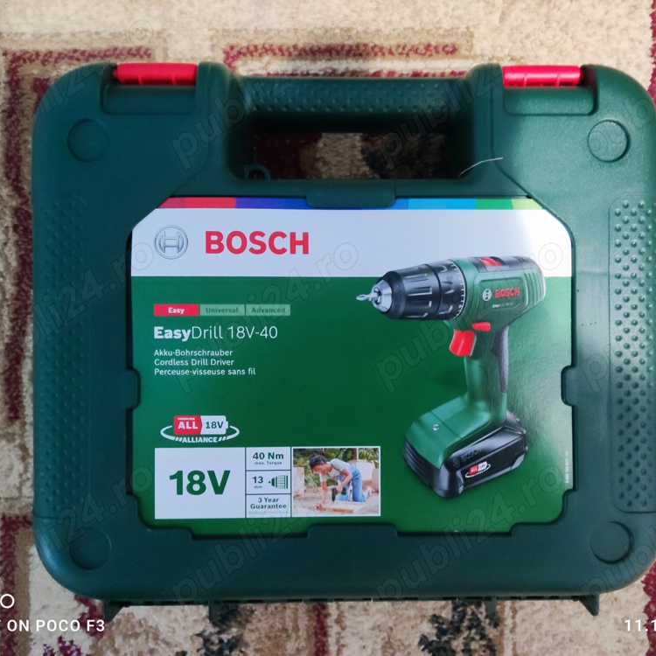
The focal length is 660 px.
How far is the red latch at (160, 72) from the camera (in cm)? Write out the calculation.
Edge pixels: (113, 73), (196, 74)
Physical size ≈ 4.9 cm
Size in pixels = sqrt((196 - 113)^2 + (74 - 73)^2) = 83 px
Depth = focal length * physical size / size in pixels = 660 * 4.9 / 83 = 39.0 cm
